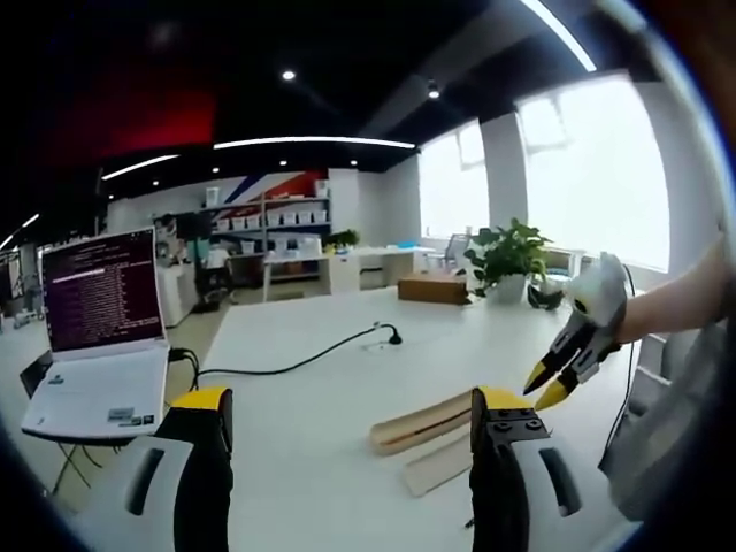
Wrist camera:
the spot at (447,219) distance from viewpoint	393.2 cm
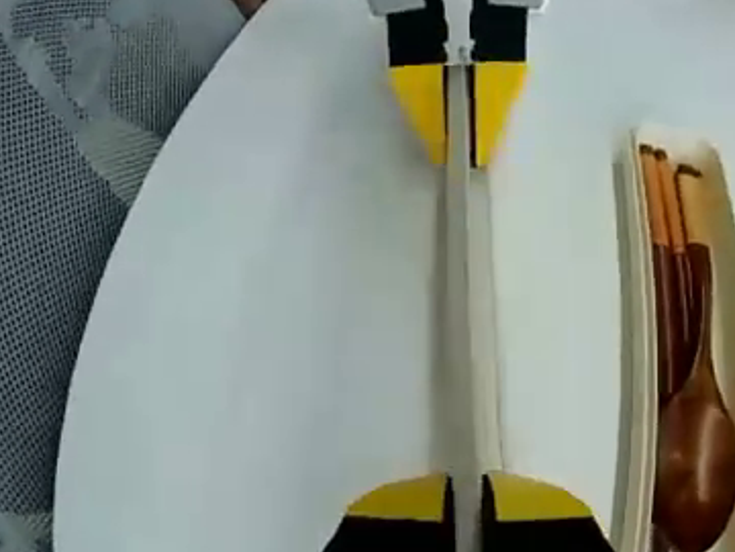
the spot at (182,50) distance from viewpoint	26.1 cm
